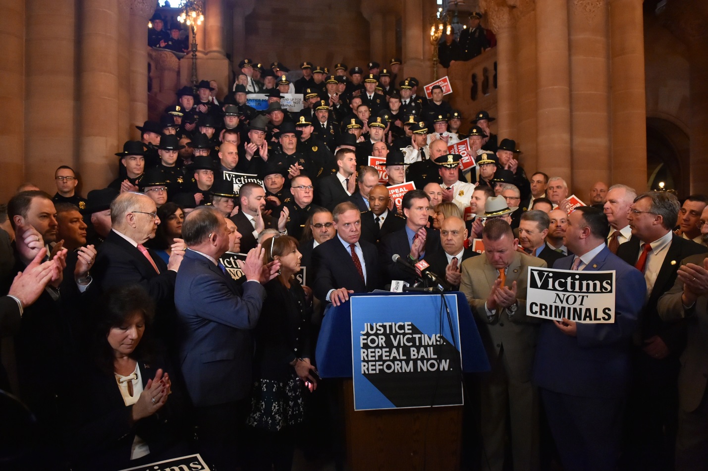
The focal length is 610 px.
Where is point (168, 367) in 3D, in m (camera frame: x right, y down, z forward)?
(-1.18, 0.83, 3.84)

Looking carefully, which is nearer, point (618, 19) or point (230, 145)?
point (230, 145)

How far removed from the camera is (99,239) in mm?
5918

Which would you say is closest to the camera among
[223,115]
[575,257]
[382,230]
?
[575,257]

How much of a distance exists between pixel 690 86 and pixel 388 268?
12.2 m

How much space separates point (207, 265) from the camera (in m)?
4.05

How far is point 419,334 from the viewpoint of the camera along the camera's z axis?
13.1 feet

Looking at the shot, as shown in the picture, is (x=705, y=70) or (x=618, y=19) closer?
(x=618, y=19)

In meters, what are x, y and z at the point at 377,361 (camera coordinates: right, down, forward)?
(0.15, 0.82, 3.94)

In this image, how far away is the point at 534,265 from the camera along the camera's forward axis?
4.81 meters

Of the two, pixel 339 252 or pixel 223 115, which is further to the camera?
pixel 223 115

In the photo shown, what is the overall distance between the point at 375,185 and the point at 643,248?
10.5 ft

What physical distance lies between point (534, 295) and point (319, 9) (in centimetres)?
2192

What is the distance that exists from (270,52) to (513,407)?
68.6 feet

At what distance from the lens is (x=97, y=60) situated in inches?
380

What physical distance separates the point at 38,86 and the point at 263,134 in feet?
11.2

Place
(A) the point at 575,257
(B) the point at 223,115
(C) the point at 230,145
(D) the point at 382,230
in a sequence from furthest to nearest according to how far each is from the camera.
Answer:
1. (B) the point at 223,115
2. (C) the point at 230,145
3. (D) the point at 382,230
4. (A) the point at 575,257

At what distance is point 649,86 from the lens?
14.6 meters

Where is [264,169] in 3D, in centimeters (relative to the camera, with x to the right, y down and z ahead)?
(-125, -93, 855)

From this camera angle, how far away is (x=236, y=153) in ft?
27.9

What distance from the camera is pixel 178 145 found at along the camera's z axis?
914 centimetres

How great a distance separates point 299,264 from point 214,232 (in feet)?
3.43

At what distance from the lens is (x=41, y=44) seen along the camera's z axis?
9156 mm
